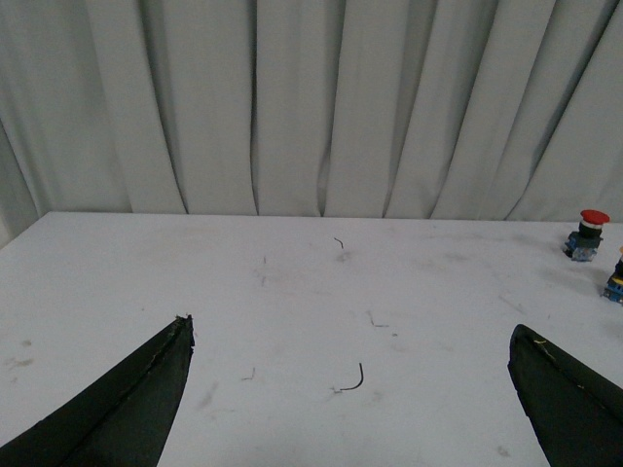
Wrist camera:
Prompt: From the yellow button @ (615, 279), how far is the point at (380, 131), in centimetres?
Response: Approximately 38.4cm

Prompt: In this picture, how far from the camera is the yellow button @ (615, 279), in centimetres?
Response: Approximately 52.1cm

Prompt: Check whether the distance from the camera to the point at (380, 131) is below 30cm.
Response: No

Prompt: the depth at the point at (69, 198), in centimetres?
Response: Approximately 66.9cm

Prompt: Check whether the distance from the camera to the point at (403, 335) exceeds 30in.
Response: No

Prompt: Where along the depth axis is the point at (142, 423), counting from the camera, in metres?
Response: Approximately 0.076m

